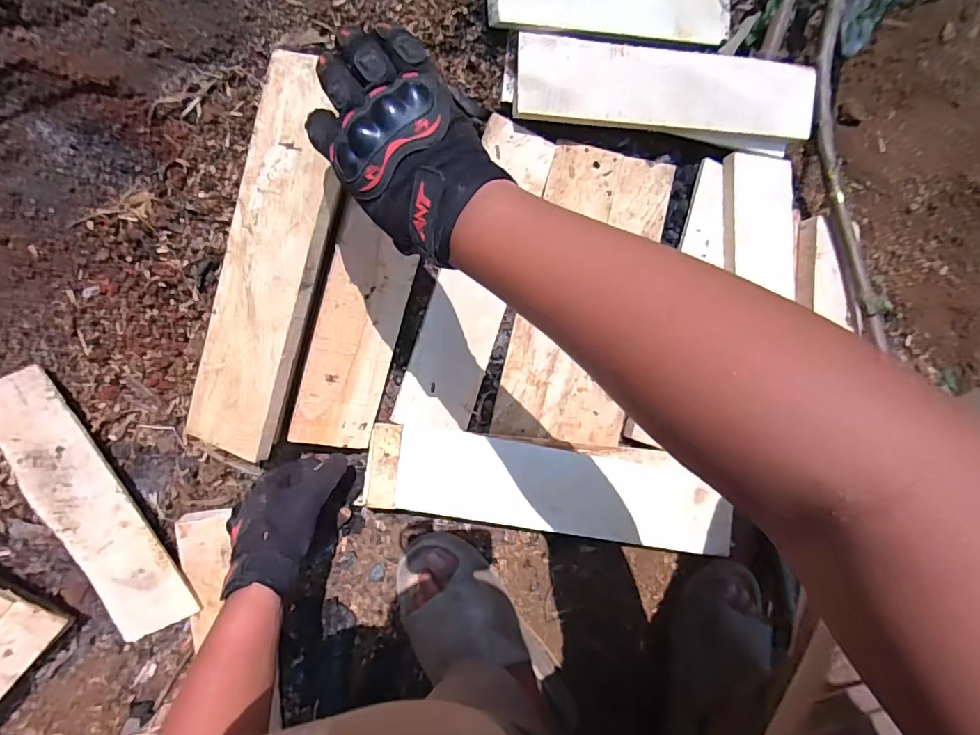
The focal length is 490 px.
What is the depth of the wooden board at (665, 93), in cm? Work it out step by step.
Edge pixels: (515, 74), (813, 106)
Real size ≈ 37.3 cm
Apparent size = √((813 - 515)² + (106 - 74)²) = 300 px
Depth = focal length · real size / apparent size = 490 · 37.3 / 300 = 60.9 cm
